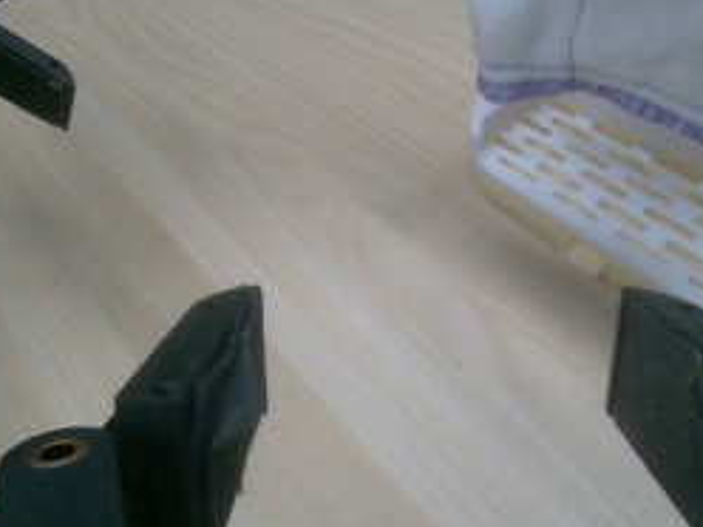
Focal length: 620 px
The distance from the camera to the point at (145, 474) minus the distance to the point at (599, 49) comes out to -11 centimetres.
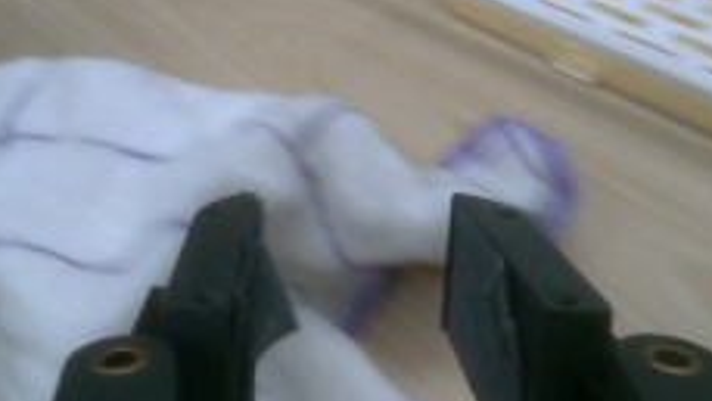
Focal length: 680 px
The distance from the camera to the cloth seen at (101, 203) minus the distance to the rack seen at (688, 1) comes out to -10 centimetres.
